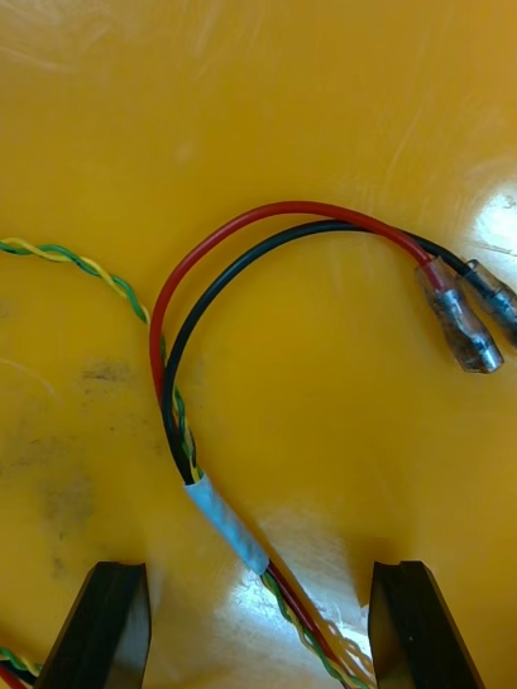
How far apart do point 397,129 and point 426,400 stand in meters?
0.048

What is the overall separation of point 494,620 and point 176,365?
91 mm

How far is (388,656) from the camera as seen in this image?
8.9cm

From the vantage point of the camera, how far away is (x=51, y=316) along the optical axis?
86mm

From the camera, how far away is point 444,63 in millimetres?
77

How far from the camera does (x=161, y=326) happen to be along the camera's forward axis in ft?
0.282

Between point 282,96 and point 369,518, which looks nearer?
point 282,96

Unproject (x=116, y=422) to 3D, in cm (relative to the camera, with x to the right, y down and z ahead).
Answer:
(-2.6, 1.4, 9.3)

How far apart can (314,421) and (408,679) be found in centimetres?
4.3

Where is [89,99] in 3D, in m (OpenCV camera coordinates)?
(-0.026, -0.038, 0.076)

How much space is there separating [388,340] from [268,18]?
5.6 centimetres

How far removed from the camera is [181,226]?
83 mm

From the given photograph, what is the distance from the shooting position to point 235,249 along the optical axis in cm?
8.5

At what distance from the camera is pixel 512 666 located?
0.379 feet

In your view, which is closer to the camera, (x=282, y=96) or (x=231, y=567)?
(x=282, y=96)

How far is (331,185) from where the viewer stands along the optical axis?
0.268 feet

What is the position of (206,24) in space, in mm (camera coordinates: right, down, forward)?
(-8, -48, 74)

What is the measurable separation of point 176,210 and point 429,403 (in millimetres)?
58

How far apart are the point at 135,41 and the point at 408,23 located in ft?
0.138

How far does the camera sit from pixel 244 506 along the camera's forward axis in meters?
0.099
